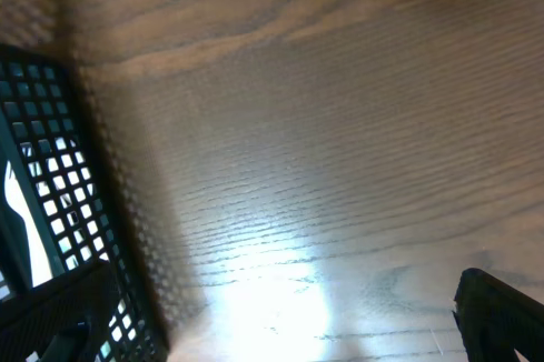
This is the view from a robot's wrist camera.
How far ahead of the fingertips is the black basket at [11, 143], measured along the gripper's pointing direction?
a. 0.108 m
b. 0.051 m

a

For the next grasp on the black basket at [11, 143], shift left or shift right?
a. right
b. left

b

